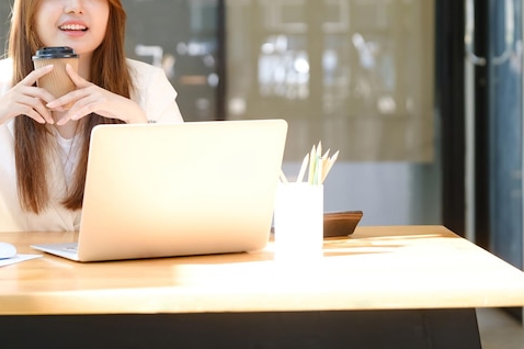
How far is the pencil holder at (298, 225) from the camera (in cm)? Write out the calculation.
Edge pixels: (298, 182), (298, 260)
True span ≈ 12.2 cm
Apparent span = 260 − 182 = 78 px
Focal length ≈ 1690 px
Distance from the camera = focal length × true span / apparent span = 1690 × 12.2 / 78 = 264.3 cm
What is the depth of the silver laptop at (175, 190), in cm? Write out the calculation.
Edge pixels: (33, 246), (269, 236)
True span ≈ 35.6 cm
Apparent span = √((269 − 33)² + (246 − 236)²) = 236 px
Distance from the camera = focal length × true span / apparent span = 1690 × 35.6 / 236 = 254.9 cm
